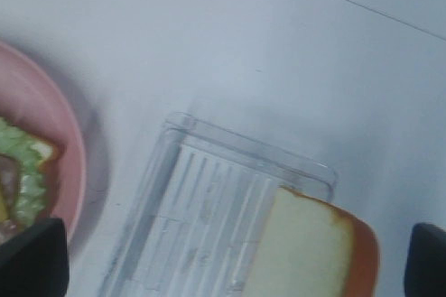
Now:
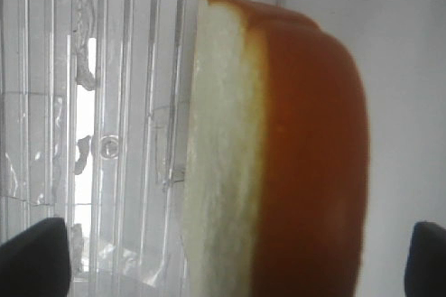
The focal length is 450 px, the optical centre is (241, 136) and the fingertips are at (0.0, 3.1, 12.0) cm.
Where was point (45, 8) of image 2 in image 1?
[196, 176]
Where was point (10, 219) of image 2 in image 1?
[129, 295]
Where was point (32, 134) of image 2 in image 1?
[163, 243]
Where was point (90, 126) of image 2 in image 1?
[199, 244]
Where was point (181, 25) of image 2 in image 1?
[262, 199]
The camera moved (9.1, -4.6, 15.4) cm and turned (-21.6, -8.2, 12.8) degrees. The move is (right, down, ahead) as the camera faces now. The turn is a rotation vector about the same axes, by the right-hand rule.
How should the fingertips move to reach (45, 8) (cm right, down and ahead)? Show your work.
Same point in image 1: (196, 176)
Lens distortion: small
With the camera's turn undone = (196, 176) rotated by (21.6, 8.2, -12.8) degrees = (251, 6)
Shift in x = 251 − 45 = 206 px
Pixels from centre = 251 − 241 = 10 px
Depth = (focal length × move right − pixels from centre × move ahead) ÷ shift = (450 × 9.1 − 10 × 15.4) ÷ 206 = (4095 − 154) ÷ 206 = 3941 ÷ 206 = 19.1 cm
Right of the camera = (x − centre x) × depth ÷ focal length = (45 − 241) × 19.1 ÷ 450 = -8.3 cm
Down from the camera = (y − centre y) × depth ÷ focal length = (8 − 136) × 19.1 ÷ 450 = -5.4 cm
From the fingertips = (right, down, depth) − fingertips = (-8.3, -5.4, 19.1) − (0.0, 3.1, 12.0) = (-8.3, -8.5, 7.1) cm
Between the fingers? no
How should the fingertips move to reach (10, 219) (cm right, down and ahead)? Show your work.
Same point in image 1: (129, 295)
Lens distortion: small
With the camera's turn undone = (129, 295) rotated by (21.6, 8.2, -12.8) degrees = (217, 131)
Shift in x = 217 − 10 = 207 px
Pixels from centre = 217 − 241 = -24 px
Depth = (focal length × move right − pixels from centre × move ahead) ÷ shift = (450 × 9.1 − (-24) × 15.4) ÷ 207 = (4095 − (-369.6)) ÷ 207 = 4464.6 ÷ 207 = 21.6 cm
Right of the camera = (x − centre x) × depth ÷ focal length = (10 − 241) × 21.6 ÷ 450 = -11.1 cm
Down from the camera = (y − centre y) × depth ÷ focal length = (219 − 136) × 21.6 ÷ 450 = 4.0 cm
From the fingertips = (right, down, depth) − fingertips = (-11.1, 4.0, 21.6) − (0.0, 3.1, 12.0) = (-11.1, 0.9, 9.6) cm
Between the fingers? no
